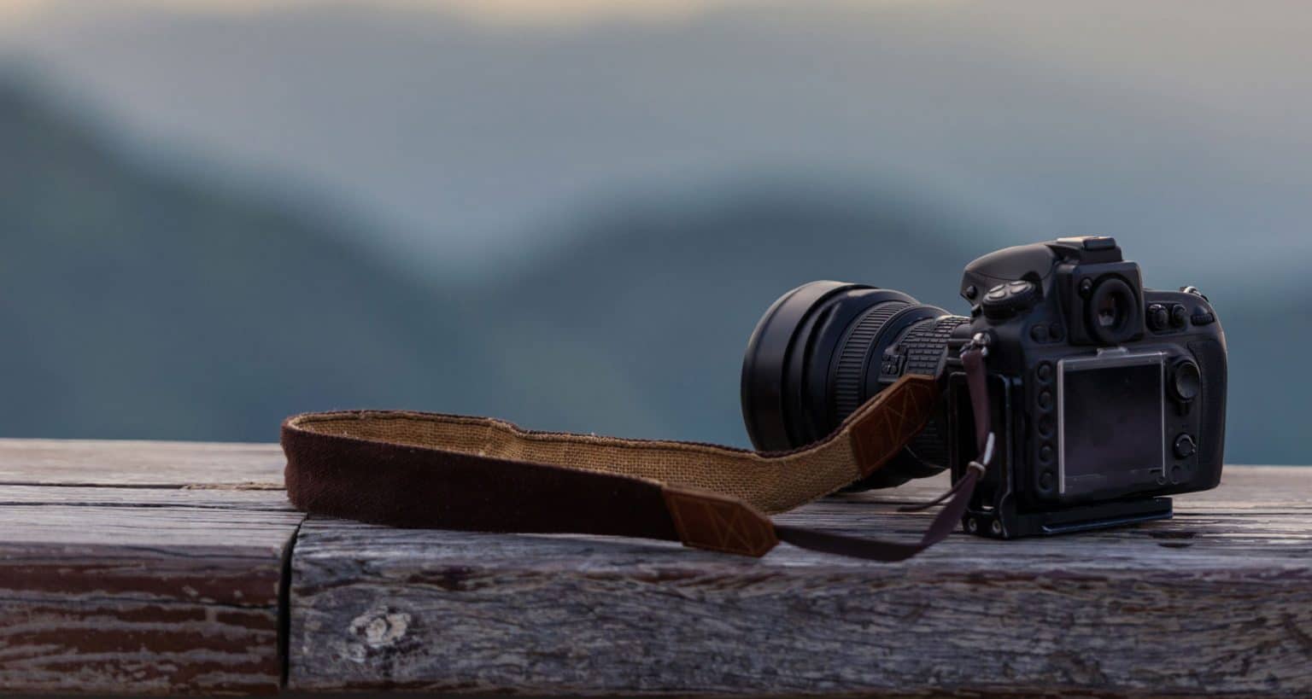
distance the lens focus ring at (858, 357) and the camera baseplate at (1067, 518)
[cm] Tell me briefly.
Roughly 14.6 cm.
distance the camera strap at (602, 478) and the camera lens at (840, 366)
[cm] Tell me briefly.
Roughly 18.9 cm.
distance the camera at (1045, 381) and the camera lcd screen at (1110, 424)
[cm] Tell me briefly.
Roughly 4.4 cm.
distance the surface at (1065, 307) and the surface at (424, 570)
[cm] Tell me briefly.
Roughly 30.6 cm.
